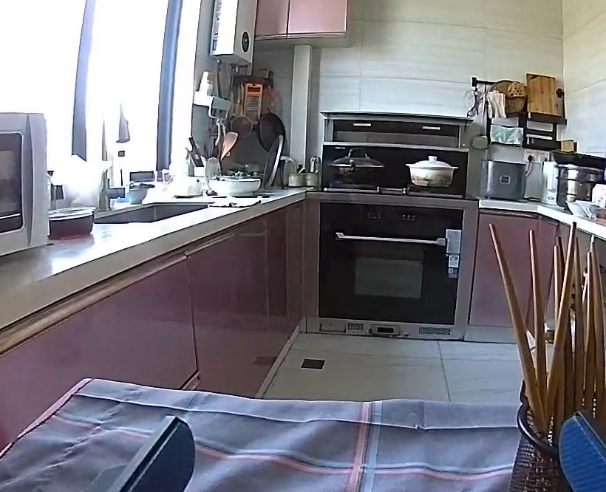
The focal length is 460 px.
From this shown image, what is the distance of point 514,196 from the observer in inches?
88.81

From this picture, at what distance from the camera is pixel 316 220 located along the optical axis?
95.03 inches

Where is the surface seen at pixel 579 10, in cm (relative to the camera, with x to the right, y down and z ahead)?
(156.6, -147.8, 209.6)

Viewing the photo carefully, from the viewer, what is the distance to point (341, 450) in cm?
34.5

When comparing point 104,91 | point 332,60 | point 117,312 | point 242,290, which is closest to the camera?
point 117,312

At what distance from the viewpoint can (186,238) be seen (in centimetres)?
106.7

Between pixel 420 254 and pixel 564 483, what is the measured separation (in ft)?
7.230

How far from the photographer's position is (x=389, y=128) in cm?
270.6

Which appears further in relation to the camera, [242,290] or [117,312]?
[242,290]

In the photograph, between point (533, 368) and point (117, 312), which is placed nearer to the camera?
point (533, 368)

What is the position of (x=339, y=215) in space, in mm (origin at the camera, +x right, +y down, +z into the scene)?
(190, -162, 2390)

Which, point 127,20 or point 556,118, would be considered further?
point 556,118

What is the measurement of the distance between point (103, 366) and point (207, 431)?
443 mm

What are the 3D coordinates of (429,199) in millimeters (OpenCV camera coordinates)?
(643, -243, 2266)

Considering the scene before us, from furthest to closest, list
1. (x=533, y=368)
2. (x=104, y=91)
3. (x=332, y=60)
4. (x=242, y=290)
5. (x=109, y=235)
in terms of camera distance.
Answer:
(x=332, y=60) → (x=104, y=91) → (x=242, y=290) → (x=109, y=235) → (x=533, y=368)

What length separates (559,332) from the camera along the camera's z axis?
260 mm

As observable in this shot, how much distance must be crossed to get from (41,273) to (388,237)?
1947 millimetres

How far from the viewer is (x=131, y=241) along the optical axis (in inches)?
33.49

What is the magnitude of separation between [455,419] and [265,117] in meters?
2.628

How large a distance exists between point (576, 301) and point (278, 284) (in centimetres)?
176.6

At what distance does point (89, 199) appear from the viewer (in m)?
1.390

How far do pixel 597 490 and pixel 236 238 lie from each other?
1.376 metres

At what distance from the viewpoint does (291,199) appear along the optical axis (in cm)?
211.1
